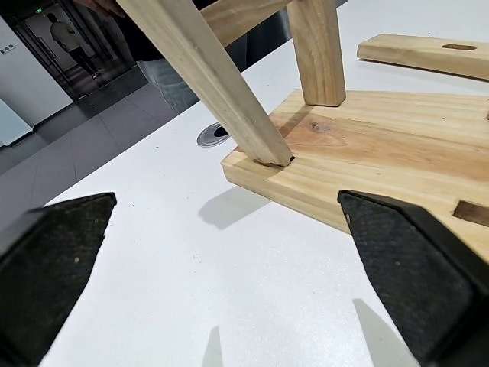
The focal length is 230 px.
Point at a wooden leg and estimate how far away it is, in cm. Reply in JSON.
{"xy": [313, 18], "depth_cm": 19.2}
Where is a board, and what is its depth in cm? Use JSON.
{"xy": [415, 148], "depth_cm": 16.8}
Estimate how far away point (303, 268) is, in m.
0.157
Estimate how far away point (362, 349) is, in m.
0.119
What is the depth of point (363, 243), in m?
0.081
